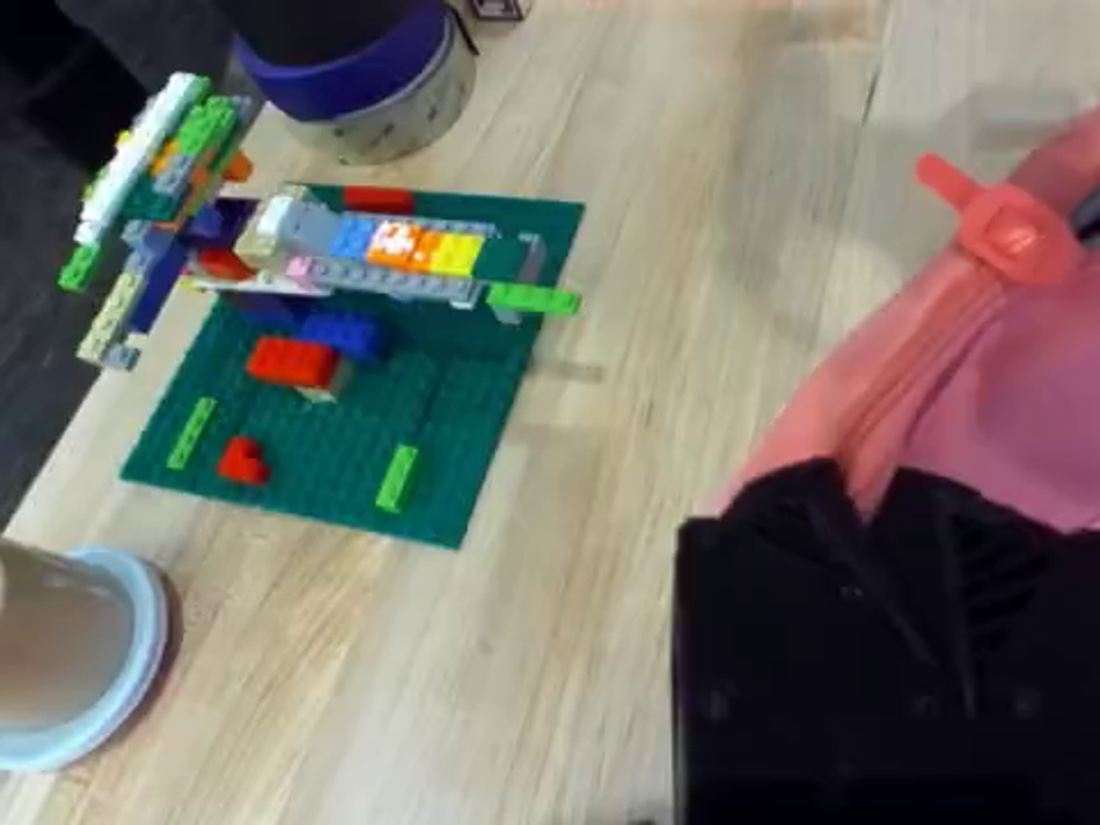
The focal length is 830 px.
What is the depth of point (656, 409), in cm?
31.2
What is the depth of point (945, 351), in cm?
20.2
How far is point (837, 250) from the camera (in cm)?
32.8
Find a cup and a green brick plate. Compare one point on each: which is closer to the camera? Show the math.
Cup: at (30, 654), depth ≈ 26.1 cm
Green brick plate: at (351, 367), depth ≈ 34.1 cm
Comparison: 26.1 < 34.1
Closer to the camera: cup
